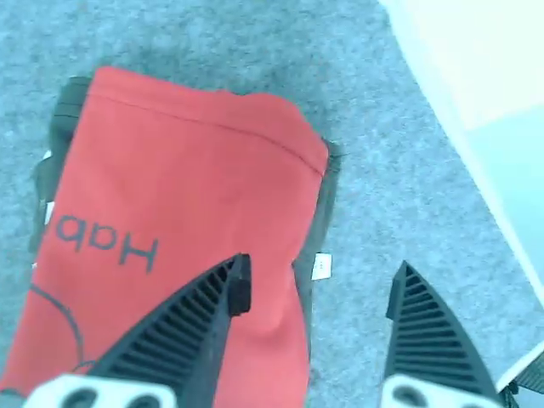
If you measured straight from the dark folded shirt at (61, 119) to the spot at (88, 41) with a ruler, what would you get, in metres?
My estimate is 0.07 m.
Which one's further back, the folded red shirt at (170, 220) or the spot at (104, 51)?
The spot at (104, 51) lies farther out.
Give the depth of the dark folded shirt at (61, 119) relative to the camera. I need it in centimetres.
It's 20 cm away.
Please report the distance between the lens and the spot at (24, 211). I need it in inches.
9 in from the camera.
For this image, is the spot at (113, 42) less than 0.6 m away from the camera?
yes
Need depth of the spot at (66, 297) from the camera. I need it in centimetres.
The spot at (66, 297) sits about 19 cm away.
